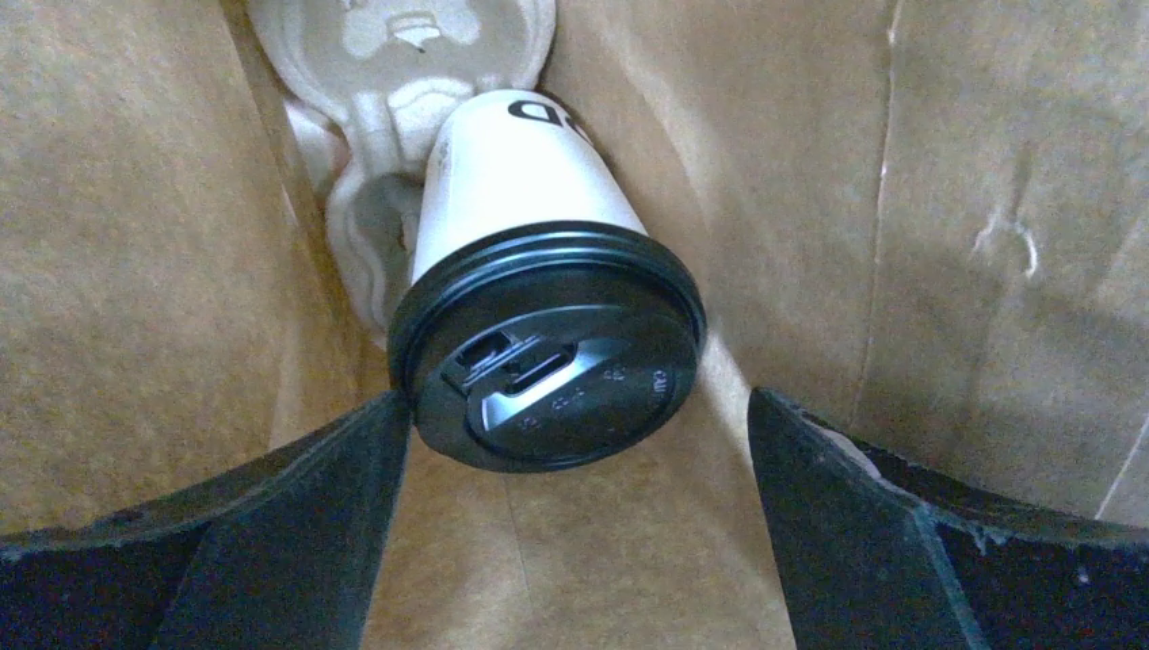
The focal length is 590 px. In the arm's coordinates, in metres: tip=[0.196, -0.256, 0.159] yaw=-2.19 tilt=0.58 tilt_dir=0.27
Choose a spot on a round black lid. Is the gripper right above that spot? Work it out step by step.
Round black lid: at (548, 325)
Spot straight below the gripper: (576, 400)
Gap right in the picture: about -0.002 m
Gap up in the picture: about 0.025 m
Picture right, in the arm's axes = (cos(yaw), sin(yaw)) = (cos(-2.19), sin(-2.19)) = (-0.580, -0.814)
Picture up, in the arm's axes = (-sin(yaw), cos(yaw)) = (0.814, -0.580)
Move = gap right * picture right + gap up * picture up = -0.002 * (-0.580, -0.814) + 0.025 * (0.814, -0.580) = (0.022, -0.013) m
Goal = tip + move = (0.196, -0.256) + (0.022, -0.013) = (0.218, -0.269) m
Distance to move = sqrt(0.022^2 + (-0.013)^2) = 0.026 m
Lined up (within 0.02 m)? 0.026 >= 0.02, so no
